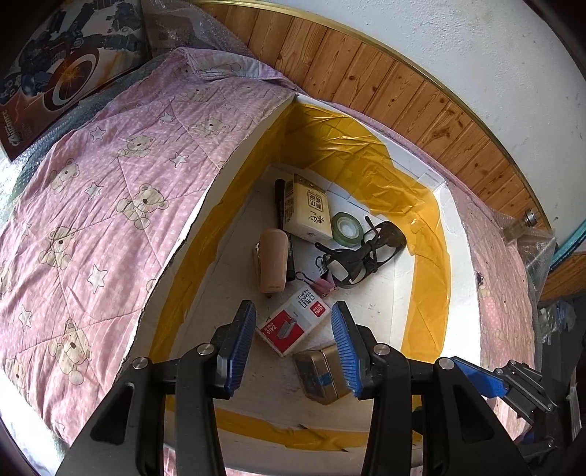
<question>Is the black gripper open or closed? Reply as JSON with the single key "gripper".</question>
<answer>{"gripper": "open"}</answer>
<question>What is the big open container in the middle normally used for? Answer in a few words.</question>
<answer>Storing or carrying things</answer>
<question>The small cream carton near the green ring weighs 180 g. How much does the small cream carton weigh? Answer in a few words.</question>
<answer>180 g</answer>
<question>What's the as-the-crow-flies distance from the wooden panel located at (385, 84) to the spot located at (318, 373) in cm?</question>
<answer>Close to 62.7 cm.</answer>
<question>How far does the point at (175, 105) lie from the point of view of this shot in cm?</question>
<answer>It's roughly 31.2 cm from the lens.</answer>
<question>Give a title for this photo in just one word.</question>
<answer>Unpacking</answer>
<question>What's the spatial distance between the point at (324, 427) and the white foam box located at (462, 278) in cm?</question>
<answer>It comes to 19.7 cm.</answer>
